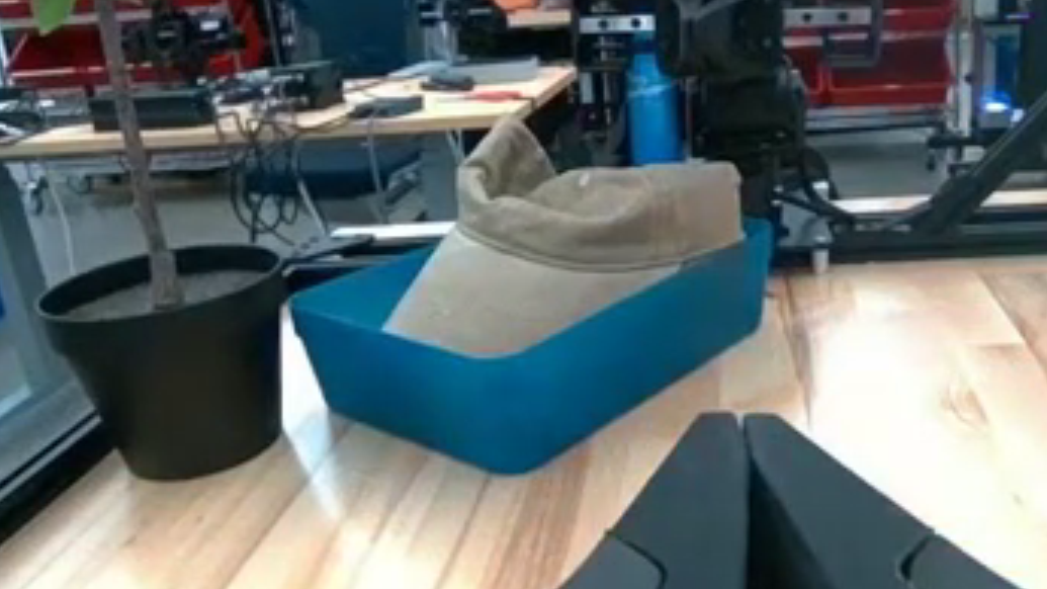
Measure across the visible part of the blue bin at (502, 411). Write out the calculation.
True size ≈ 25.4 cm
Edge pixels: (319, 376), (742, 338)
Size in the image = √((742 - 319)² + (376 - 338)²) = 425 px
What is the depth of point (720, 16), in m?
0.541
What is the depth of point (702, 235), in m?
0.557
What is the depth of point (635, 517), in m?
0.079
